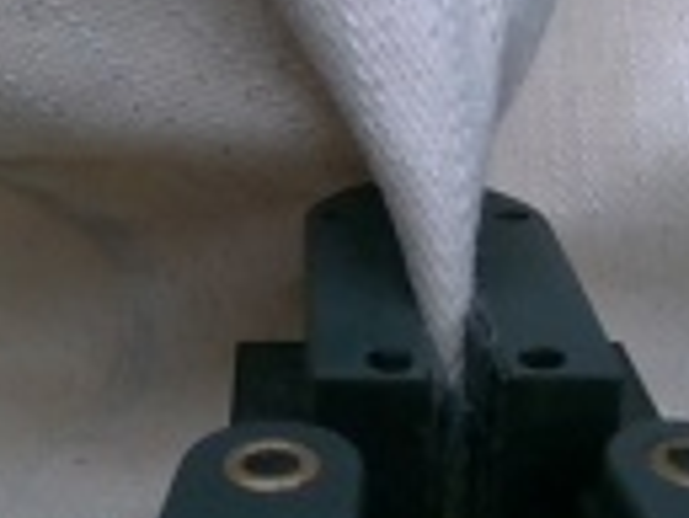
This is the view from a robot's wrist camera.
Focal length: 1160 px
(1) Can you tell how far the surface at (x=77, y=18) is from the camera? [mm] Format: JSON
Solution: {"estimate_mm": 96}
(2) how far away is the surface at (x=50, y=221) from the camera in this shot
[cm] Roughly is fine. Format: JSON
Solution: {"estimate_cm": 13}
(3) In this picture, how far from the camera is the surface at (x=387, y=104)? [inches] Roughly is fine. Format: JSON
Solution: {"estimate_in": 4}
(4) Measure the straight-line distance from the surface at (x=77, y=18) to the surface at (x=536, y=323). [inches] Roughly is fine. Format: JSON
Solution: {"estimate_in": 2}
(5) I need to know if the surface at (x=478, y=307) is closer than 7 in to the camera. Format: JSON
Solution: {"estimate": true}
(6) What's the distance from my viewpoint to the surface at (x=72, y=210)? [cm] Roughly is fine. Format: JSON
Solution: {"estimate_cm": 13}
